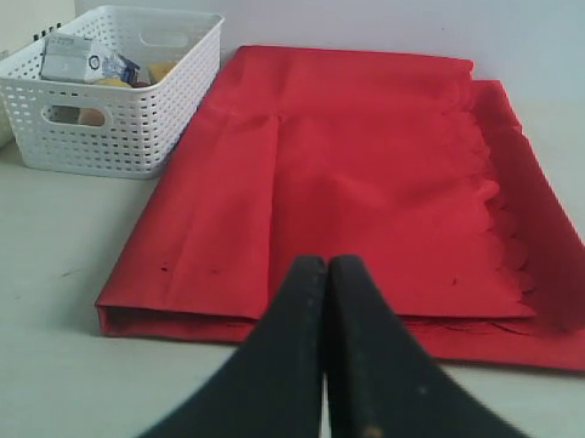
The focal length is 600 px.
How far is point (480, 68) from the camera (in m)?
0.681
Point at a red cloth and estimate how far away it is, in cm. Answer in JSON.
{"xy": [350, 181], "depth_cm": 49.5}
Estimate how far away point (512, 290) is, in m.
0.393
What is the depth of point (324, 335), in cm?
9.8
